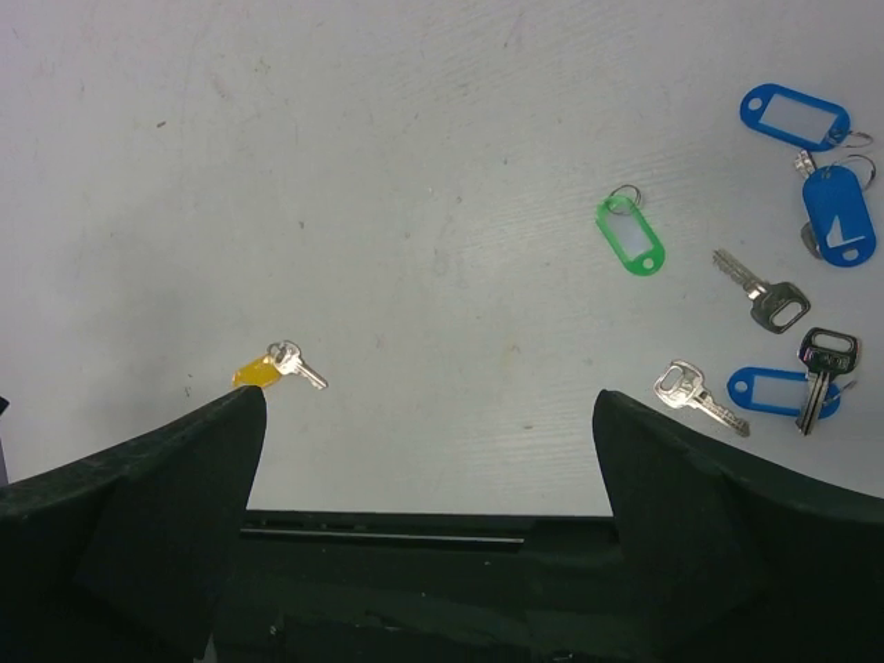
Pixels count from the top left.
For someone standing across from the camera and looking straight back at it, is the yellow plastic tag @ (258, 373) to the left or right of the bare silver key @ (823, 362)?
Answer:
Right.
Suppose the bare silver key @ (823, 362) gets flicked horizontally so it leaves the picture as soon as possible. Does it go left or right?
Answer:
Right.
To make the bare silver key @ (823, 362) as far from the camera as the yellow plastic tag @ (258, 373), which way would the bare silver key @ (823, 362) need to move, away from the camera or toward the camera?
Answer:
Away from the camera.
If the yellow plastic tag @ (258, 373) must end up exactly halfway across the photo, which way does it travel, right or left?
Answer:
Right.
